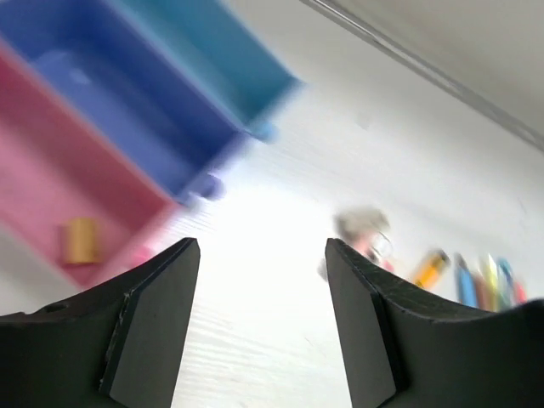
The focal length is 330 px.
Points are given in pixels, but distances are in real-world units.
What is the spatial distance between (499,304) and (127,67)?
48.4 cm

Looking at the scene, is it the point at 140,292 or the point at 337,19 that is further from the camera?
the point at 337,19

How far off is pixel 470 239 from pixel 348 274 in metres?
0.386

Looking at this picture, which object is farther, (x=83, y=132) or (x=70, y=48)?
(x=70, y=48)

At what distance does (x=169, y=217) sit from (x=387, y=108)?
1.052 feet

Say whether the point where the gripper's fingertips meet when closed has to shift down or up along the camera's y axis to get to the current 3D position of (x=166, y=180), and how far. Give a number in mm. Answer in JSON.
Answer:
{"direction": "up", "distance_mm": 40}

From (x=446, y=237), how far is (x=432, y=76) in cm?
23.4

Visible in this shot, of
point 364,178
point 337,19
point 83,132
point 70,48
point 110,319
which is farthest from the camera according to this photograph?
point 337,19

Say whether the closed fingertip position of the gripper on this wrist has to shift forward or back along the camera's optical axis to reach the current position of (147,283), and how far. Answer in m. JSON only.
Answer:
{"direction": "back", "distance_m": 0.056}

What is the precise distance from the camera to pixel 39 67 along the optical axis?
0.262 meters

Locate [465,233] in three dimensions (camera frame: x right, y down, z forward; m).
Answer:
(0.244, 0.031, 0.421)

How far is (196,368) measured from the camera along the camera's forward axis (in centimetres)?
26.2

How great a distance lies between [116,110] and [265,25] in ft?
0.642

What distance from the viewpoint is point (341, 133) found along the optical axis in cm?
37.6

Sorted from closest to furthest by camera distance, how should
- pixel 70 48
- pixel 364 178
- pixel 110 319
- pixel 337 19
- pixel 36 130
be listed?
pixel 110 319 → pixel 36 130 → pixel 70 48 → pixel 364 178 → pixel 337 19

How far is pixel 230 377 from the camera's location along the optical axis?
0.885 feet

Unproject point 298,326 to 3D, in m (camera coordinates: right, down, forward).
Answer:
(0.022, 0.108, 0.303)

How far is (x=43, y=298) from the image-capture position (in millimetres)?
232

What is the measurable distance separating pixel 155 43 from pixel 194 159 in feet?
0.317

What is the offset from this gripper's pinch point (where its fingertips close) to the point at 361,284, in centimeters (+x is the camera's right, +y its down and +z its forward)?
(3.0, 0.5, -5.7)

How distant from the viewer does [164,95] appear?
0.881 feet

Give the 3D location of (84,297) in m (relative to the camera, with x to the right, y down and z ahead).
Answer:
(-0.048, 0.022, 0.083)

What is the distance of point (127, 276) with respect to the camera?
0.099 meters

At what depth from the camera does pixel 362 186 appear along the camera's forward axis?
37.1 centimetres

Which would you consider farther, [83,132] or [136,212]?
[136,212]

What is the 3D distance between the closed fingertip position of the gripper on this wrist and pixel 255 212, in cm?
16.3

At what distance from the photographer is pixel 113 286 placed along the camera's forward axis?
3.58 inches
